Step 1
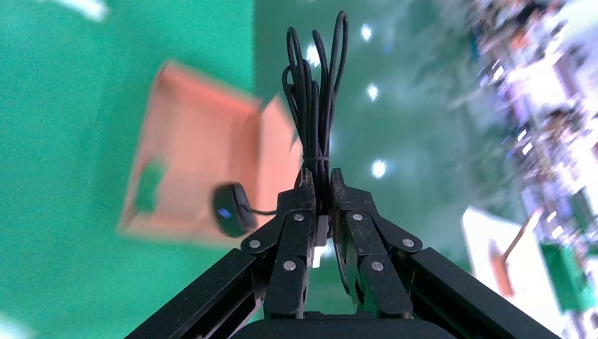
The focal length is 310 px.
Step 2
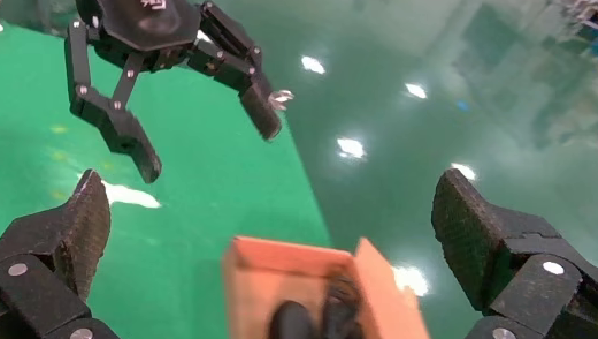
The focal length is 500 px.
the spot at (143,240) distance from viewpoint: 63.4 centimeters
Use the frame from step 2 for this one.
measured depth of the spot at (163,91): 87.4 centimeters
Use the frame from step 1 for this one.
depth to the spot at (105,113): 41.4 centimeters
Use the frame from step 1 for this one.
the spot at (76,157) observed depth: 38.0 centimeters
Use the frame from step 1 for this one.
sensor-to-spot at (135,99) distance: 44.5 centimeters
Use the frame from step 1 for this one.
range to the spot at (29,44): 38.2 centimeters
